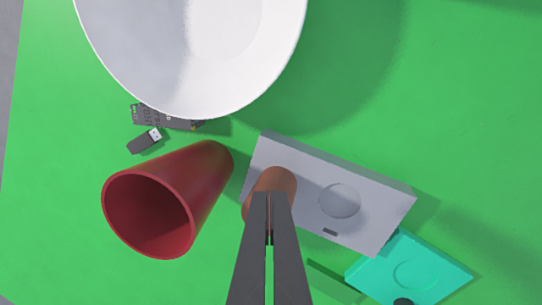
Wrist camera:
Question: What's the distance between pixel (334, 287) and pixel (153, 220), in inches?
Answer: 8.1

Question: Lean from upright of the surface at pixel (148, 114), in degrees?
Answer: 90

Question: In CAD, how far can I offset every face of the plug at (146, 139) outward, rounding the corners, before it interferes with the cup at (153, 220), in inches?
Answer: 1.2

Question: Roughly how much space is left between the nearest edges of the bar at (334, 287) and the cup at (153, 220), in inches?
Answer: 5.0

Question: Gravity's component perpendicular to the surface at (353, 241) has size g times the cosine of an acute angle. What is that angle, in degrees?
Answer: 0

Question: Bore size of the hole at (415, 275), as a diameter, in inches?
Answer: 1.6

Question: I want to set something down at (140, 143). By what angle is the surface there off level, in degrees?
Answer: 0

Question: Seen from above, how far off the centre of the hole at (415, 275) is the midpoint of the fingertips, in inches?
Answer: 7.1

